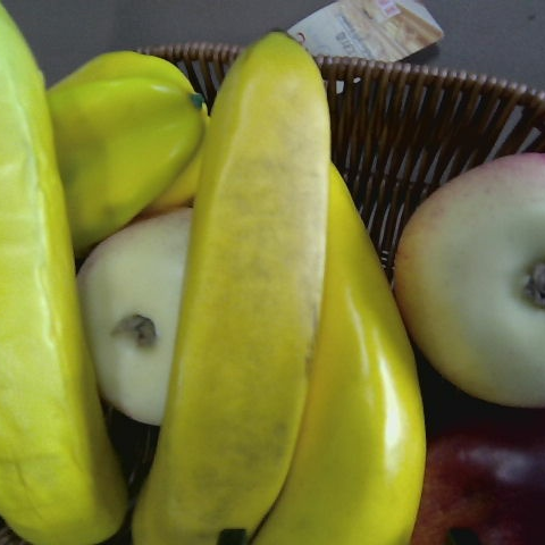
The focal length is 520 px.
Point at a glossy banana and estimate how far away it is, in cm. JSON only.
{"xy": [366, 420], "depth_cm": 13.1}
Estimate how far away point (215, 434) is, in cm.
12.8
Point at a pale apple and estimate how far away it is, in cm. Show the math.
Position in the image: (139, 330)
Endpoints: (114, 406), (137, 221)
Span in the image = √((137 - 114)² + (406 - 221)²) = 186 px
Real span ≈ 6.2 cm
Distance from the camera = focal length × real span / span in the image = 520 × 6.2 / 186 = 17.3 cm
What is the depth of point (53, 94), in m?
0.178
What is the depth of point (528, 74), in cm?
22.2
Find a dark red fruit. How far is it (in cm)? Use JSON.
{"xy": [523, 488], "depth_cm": 15.9}
